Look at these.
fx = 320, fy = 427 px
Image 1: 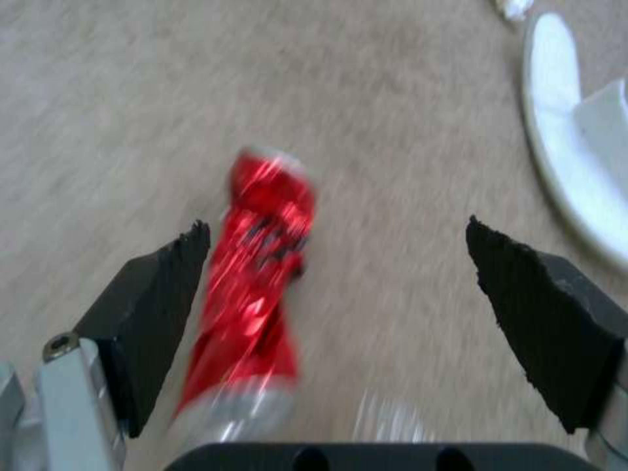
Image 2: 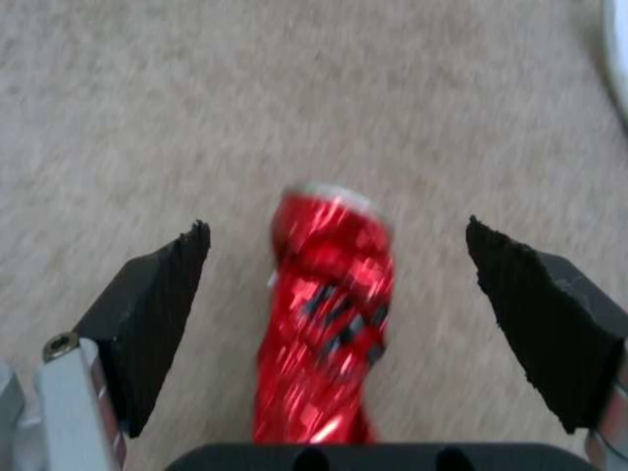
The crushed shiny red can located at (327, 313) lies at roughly 119 mm from the camera.
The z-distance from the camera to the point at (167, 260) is 94 mm.
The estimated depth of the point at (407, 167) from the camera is 208 mm.
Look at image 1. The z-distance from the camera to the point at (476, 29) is 395 mm.
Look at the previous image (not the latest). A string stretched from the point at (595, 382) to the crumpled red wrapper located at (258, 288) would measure 126 mm.
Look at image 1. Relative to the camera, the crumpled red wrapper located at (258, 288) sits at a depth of 159 mm.
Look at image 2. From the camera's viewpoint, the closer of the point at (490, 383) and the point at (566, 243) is the point at (490, 383).
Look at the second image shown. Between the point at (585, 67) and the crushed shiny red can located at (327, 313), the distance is 330 mm.
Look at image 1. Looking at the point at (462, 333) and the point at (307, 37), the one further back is the point at (307, 37).
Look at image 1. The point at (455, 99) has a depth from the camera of 327 mm.
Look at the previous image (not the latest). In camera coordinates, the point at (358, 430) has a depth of 179 mm.
